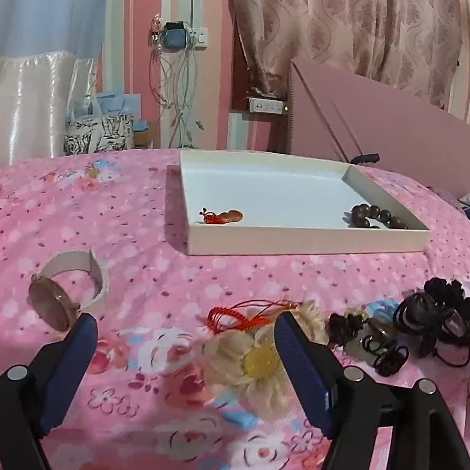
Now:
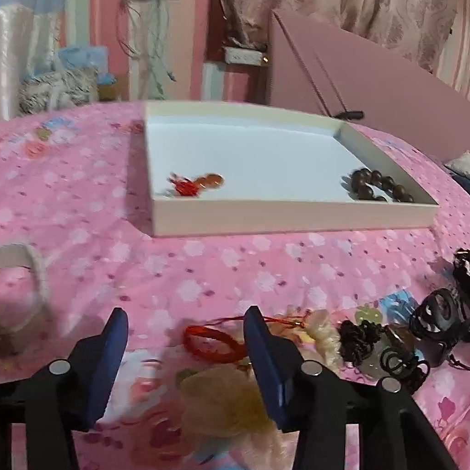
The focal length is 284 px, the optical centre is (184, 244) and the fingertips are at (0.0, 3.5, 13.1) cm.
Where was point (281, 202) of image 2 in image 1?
[286, 229]
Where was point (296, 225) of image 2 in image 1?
[300, 249]
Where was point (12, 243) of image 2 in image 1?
[78, 250]
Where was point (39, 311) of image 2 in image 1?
[100, 299]
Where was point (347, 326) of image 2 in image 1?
[334, 316]
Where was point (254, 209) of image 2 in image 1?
[265, 235]
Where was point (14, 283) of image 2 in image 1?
[76, 282]
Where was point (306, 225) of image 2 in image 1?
[309, 249]
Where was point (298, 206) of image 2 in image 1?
[300, 233]
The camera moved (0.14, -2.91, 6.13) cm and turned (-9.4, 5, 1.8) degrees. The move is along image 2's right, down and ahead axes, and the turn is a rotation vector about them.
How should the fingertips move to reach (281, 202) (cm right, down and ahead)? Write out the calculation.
Match in image 1: (286, 229)
Lens distortion: small
With the camera's turn undone = (286, 229) rotated by (9.4, -5, -1.8) degrees = (260, 180)
Parallax in y = 180 - 202 = -22 px
Pixels from centre = 180 - 244 = -64 px
Depth = (focal length * move down - pixels from centre * move ahead) / parallax = (284 * (-2.91) - (-64) * 6.13) / (-22) = (-826.44 - (-392.32)) / (-22) = -434.12 / (-22) = 19.7 cm
Right of the camera ≈ 7.1 cm
Down from the camera ≈ -3.1 cm
From the fingertips = (right, down, depth) - fingertips = (7.1, -3.1, 19.7) - (0.0, 3.5, 13.1) = (7.1, -6.6, 6.6) cm
Would the fingertips close on that exact spot? no
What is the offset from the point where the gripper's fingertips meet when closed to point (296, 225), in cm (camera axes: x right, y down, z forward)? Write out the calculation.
Match in image 1: (300, 249)
Lens distortion: small
With the camera's turn undone = (300, 249) rotated by (9.4, -5, -1.8) degrees = (272, 199)
Parallax in y = 199 - 225 = -26 px
Pixels from centre = 199 - 244 = -45 px
Depth = (focal length * move down - pixels from centre * move ahead) / parallax = (284 * (-2.91) - (-45) * 6.13) / (-26) = (-826.44 - (-275.85)) / (-26) = -550.59 / (-26) = 21.2 cm
Right of the camera ≈ 8.9 cm
Down from the camera ≈ -1.5 cm
From the fingertips = (right, down, depth) - fingertips = (8.9, -1.5, 21.2) - (0.0, 3.5, 13.1) = (8.9, -5.0, 8.1) cm
Would the fingertips close on that exact spot? no
